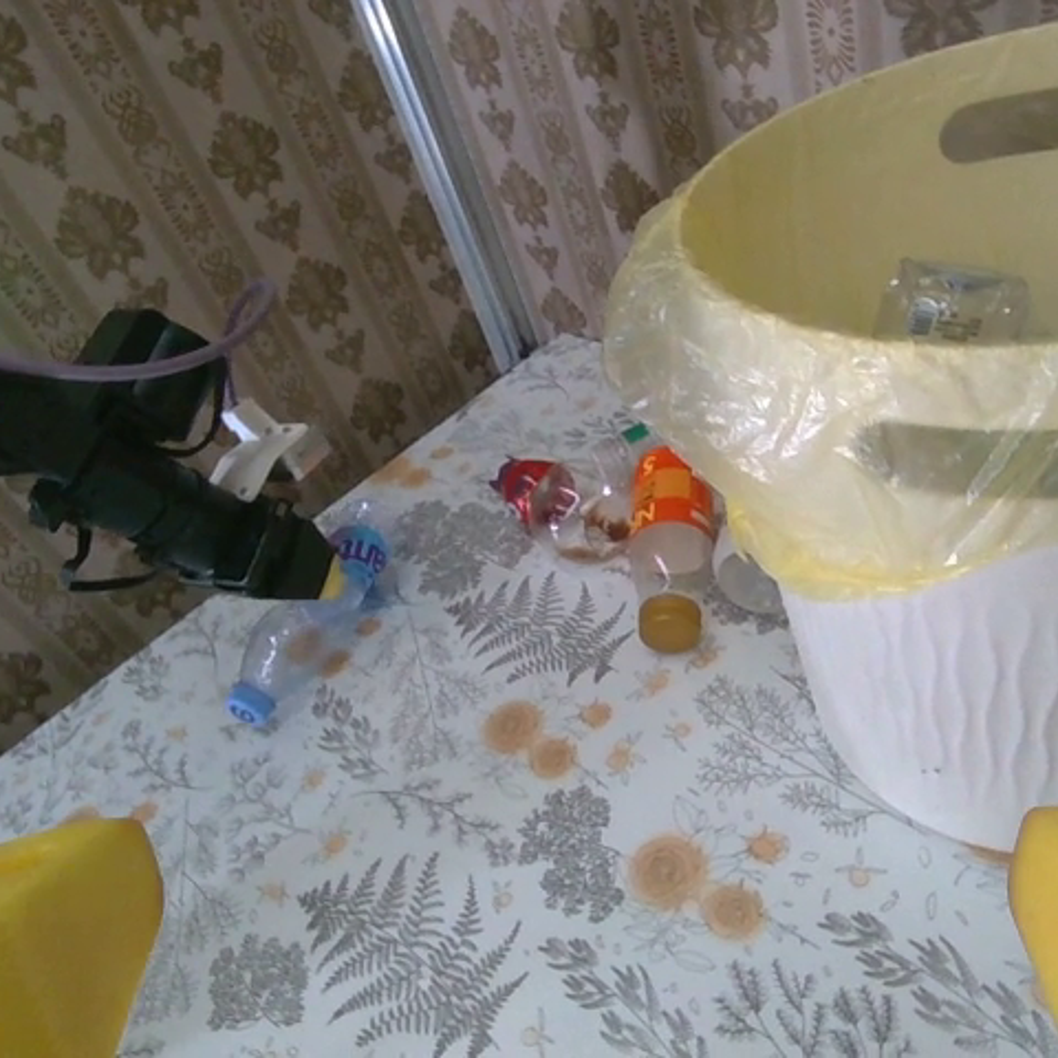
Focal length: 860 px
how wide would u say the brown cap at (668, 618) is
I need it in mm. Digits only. 39
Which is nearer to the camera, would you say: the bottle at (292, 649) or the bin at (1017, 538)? bin
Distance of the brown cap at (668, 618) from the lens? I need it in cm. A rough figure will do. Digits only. 54
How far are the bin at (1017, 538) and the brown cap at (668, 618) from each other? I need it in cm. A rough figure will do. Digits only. 30
